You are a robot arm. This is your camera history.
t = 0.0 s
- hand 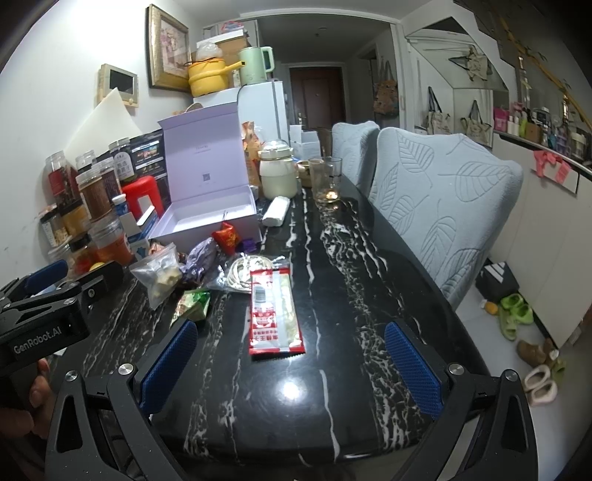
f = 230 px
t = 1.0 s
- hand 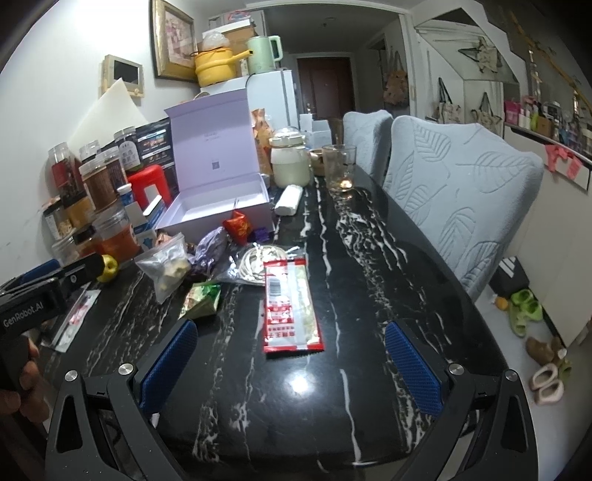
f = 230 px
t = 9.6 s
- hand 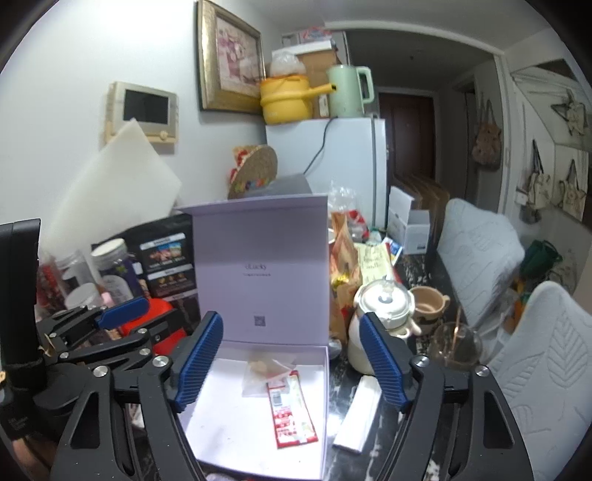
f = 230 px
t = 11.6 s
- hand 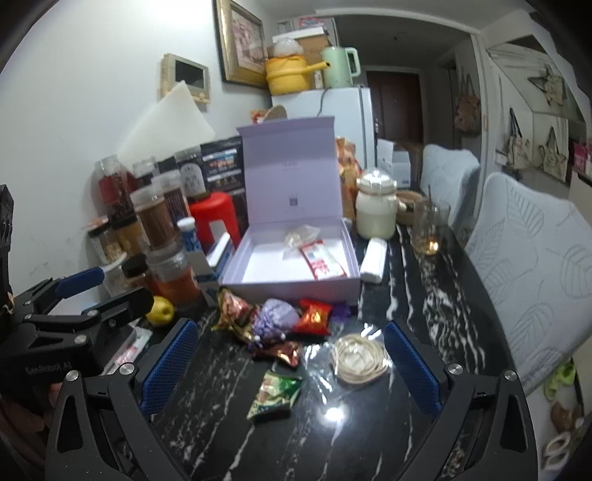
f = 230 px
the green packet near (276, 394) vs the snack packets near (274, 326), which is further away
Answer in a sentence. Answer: The snack packets are further away.
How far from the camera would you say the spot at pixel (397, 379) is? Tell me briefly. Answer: Looks like 9.2 inches.
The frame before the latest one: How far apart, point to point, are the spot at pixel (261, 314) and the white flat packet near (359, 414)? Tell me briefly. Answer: approx 8.8 inches
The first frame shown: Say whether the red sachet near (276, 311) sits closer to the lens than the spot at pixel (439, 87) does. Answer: Yes.
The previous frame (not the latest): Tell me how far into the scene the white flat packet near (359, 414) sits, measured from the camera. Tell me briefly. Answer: Looks like 10.2 inches.
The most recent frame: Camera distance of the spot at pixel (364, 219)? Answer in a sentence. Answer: That's 19.4 inches.
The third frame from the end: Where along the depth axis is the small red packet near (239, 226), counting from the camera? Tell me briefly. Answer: 13.4 inches, roughly.
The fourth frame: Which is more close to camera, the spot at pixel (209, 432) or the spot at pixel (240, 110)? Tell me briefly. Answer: Closer: the spot at pixel (209, 432)
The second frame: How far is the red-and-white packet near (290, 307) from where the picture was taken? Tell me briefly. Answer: About 9.6 inches.
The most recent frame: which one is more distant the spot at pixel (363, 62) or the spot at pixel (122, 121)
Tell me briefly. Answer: The spot at pixel (363, 62).
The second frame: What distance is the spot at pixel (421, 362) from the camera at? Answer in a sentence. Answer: Its depth is about 2.8 inches.
